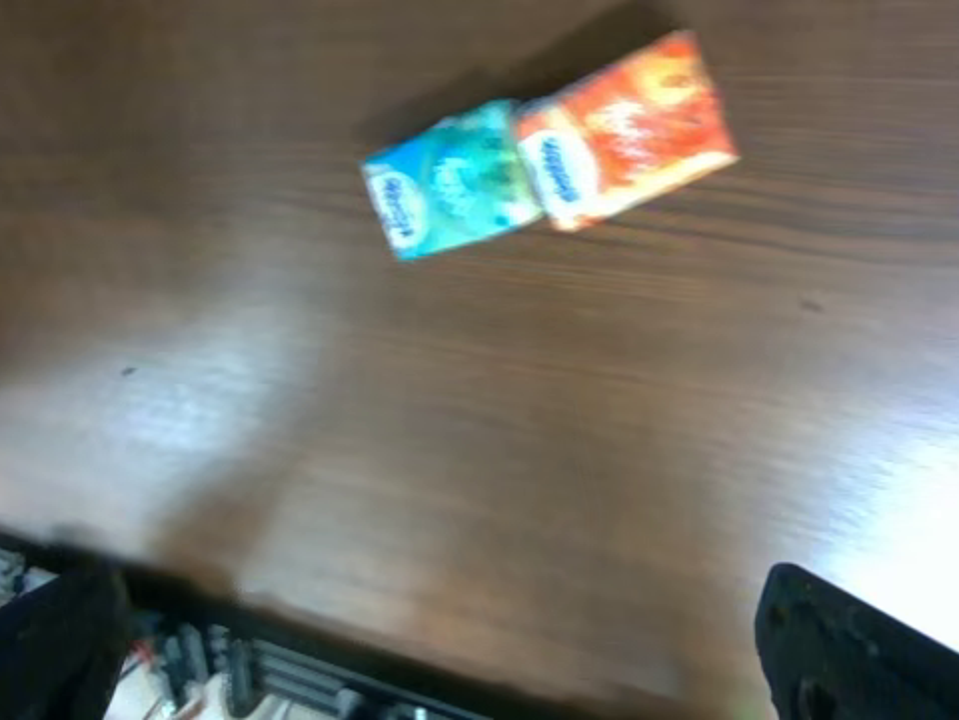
- Moving the center of a region of interest from the teal pack at (448, 181) over to the orange-white pack at (626, 137), is the horizontal move to the right or left?
- Right.
- To narrow the gap between the orange-white pack at (626, 137) and the teal pack at (448, 181) by nudging only the teal pack at (448, 181), which side of the teal pack at (448, 181) do you touch, right or left, in the camera's view?
- Left.
